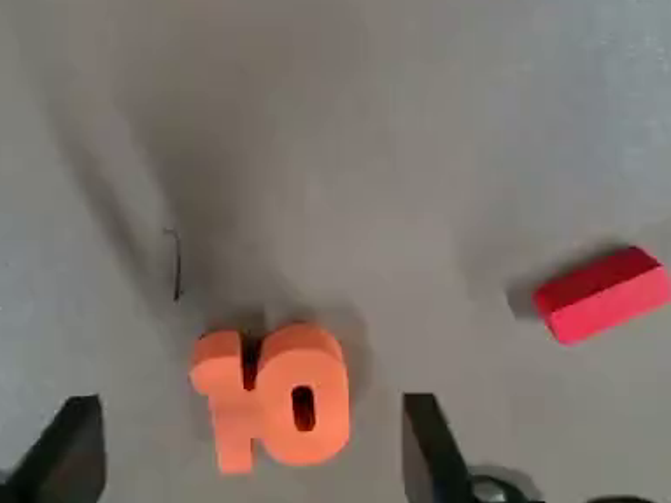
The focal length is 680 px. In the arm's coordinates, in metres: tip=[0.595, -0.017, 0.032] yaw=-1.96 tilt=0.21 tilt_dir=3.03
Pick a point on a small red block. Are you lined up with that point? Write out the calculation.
Small red block: pixel (614, 290)
Spot straight below the gripper: (257, 375)
Error right in the picture ≈ 0.091 m
Error up in the picture ≈ 0.019 m
Picture right, in the arm's axes = (cos(yaw), sin(yaw)) = (cos(-1.96), sin(-1.96)) = (-0.379, -0.925)
Picture up, in the arm's axes = (-sin(yaw), cos(yaw)) = (0.925, -0.379)
Move = error right × picture right + error up × picture up = 0.091 × (-0.379, -0.925) + 0.019 × (0.925, -0.379) = (-0.017, -0.091) m
Goal = tip + move = (0.595, -0.017) + (-0.017, -0.091) = (0.578, -0.108) m
Distance to move = √((-0.017)² + (-0.091)²) = 0.093 m
Lined up (within 0.02 m)? 0.093 ≥ 0.02, so no
